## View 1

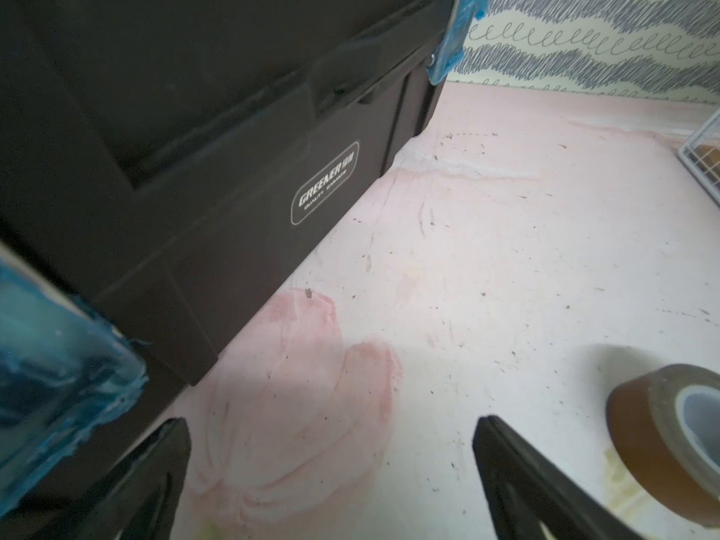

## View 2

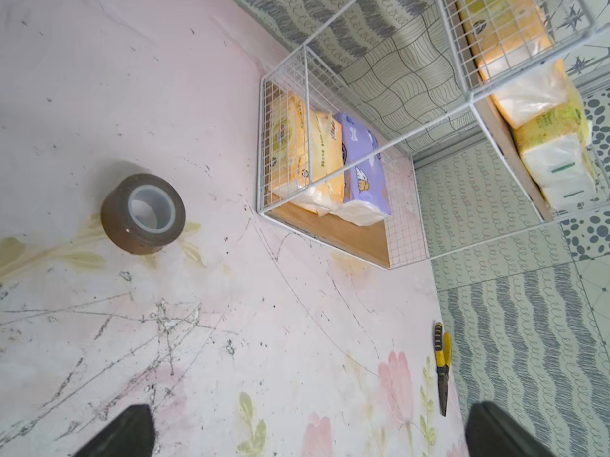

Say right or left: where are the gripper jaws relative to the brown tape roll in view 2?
right
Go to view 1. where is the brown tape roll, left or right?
right
